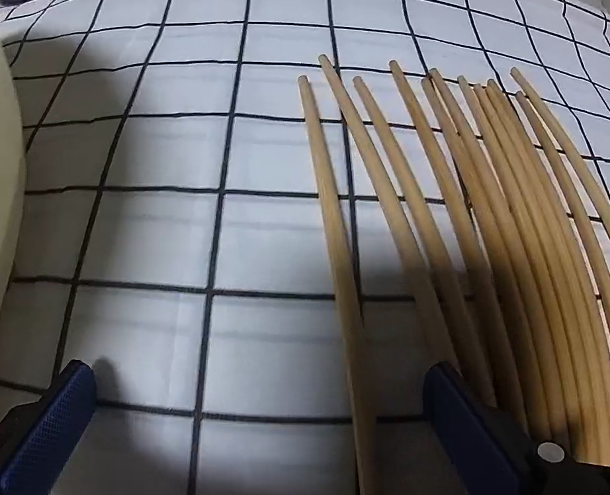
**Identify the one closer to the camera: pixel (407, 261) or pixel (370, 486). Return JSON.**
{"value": "pixel (370, 486)"}

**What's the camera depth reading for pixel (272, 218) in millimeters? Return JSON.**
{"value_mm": 140}

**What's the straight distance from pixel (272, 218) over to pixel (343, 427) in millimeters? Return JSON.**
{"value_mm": 73}

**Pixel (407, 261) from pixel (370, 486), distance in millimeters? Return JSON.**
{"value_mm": 73}

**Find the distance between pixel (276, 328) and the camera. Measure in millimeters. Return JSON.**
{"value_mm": 122}

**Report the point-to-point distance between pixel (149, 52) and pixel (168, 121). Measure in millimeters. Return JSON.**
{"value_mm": 57}

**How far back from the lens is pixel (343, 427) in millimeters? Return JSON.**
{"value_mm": 109}

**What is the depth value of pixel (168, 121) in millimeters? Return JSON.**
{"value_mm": 158}

